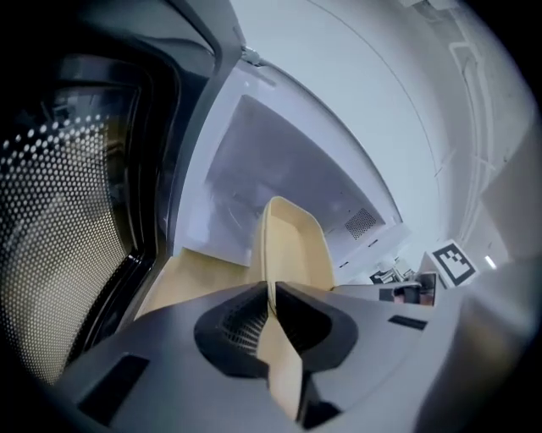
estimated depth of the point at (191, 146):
8.1 centimeters
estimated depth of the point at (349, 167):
12.1 centimeters
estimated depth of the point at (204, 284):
17.1 centimeters
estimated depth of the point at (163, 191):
7.7 centimeters
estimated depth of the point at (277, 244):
16.7 centimeters
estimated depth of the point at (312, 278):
16.9 centimeters
